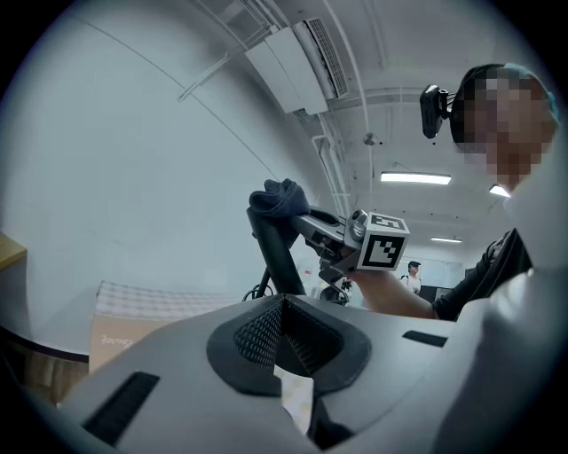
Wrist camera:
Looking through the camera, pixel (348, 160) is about 273 cm away.
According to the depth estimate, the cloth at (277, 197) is 20 cm from the camera.
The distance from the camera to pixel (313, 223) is 21 cm.
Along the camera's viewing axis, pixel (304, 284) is 225 cm out.
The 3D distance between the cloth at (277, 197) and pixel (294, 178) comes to 200 cm.
